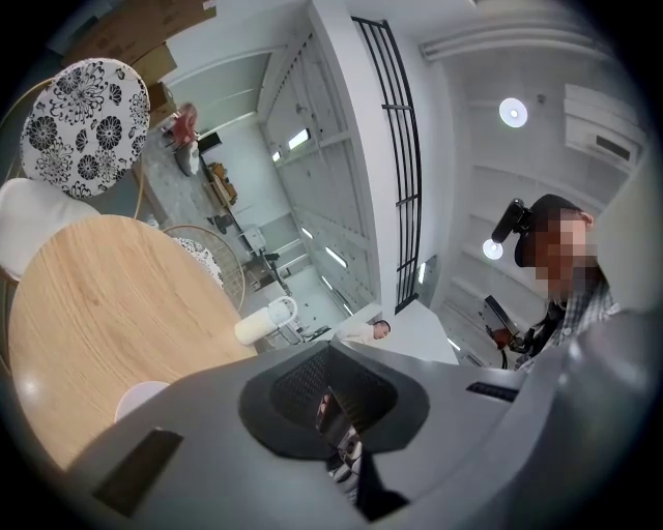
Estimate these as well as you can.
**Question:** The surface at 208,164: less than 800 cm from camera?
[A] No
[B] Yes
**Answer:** [B] Yes

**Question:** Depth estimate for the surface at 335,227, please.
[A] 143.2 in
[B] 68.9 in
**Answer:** [A] 143.2 in

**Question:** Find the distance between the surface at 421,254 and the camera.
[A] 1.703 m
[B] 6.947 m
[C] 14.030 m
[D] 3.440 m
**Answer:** [D] 3.440 m

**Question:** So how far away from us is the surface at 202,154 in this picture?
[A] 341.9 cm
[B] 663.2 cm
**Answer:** [A] 341.9 cm

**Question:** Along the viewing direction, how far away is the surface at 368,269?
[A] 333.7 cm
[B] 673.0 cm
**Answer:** [A] 333.7 cm

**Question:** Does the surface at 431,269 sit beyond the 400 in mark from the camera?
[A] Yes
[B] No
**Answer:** [B] No

